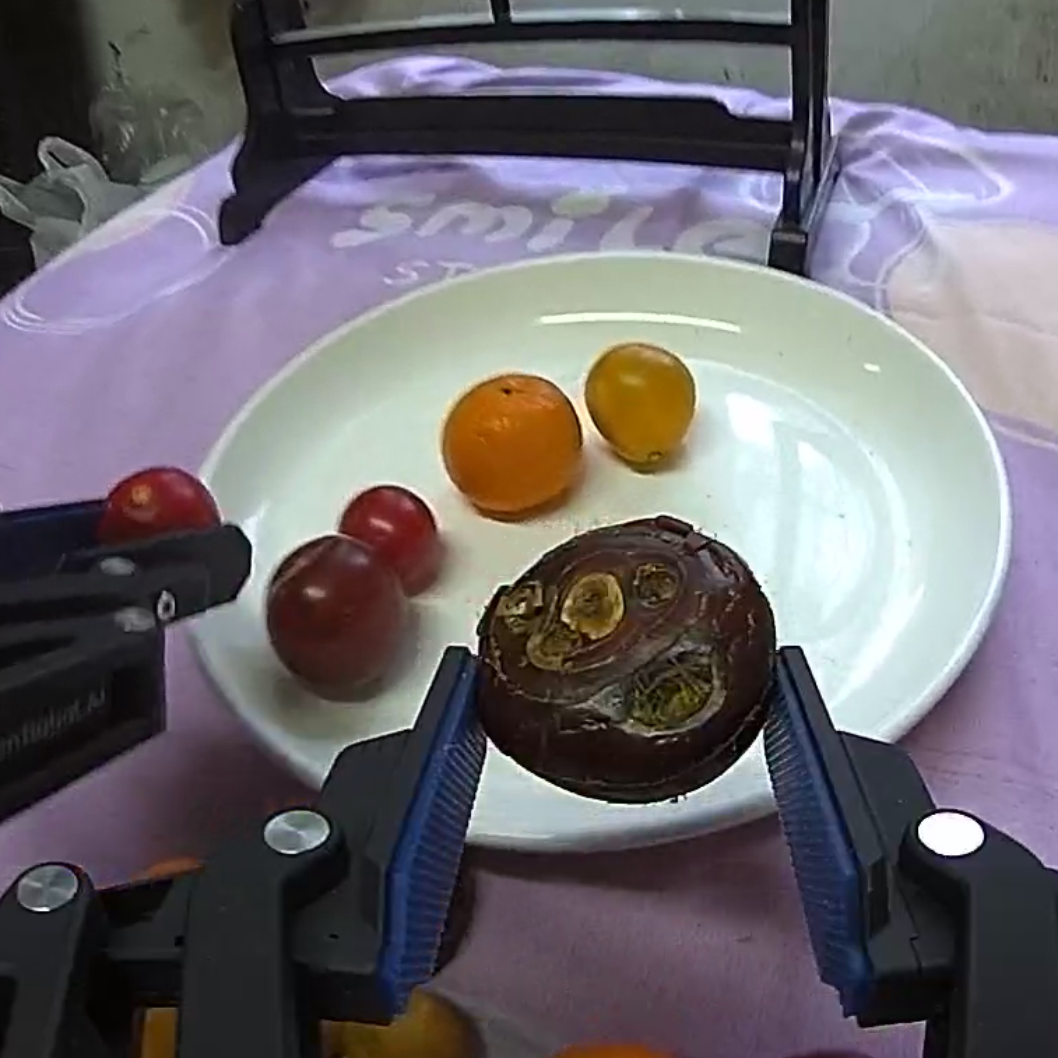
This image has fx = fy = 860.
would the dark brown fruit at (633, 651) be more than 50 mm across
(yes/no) no
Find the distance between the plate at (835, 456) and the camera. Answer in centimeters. 28.8 cm
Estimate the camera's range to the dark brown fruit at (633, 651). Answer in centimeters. 10.7 cm
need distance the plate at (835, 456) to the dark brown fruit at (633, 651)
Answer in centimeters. 19.6 cm
